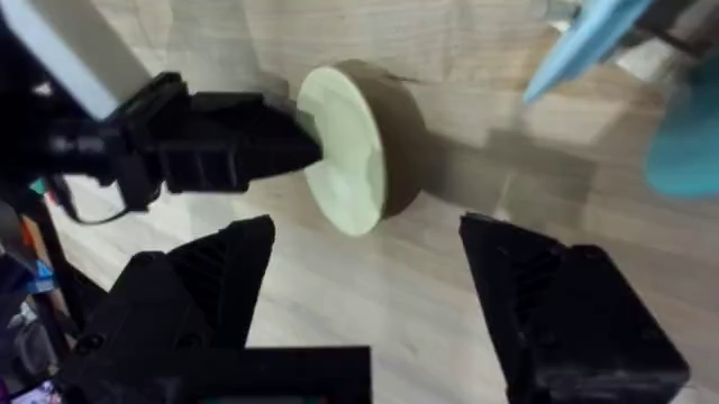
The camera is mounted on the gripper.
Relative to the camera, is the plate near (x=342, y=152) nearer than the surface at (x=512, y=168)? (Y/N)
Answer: N
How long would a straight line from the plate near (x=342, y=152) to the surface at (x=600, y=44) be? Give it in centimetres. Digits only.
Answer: 19.4
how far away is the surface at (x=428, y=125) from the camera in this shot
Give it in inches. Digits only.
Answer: 10.2
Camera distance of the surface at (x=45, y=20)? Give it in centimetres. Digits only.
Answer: 22.7
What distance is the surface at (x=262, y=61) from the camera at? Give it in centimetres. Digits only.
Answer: 32.6
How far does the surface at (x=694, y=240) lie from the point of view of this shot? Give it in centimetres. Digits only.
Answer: 19.5
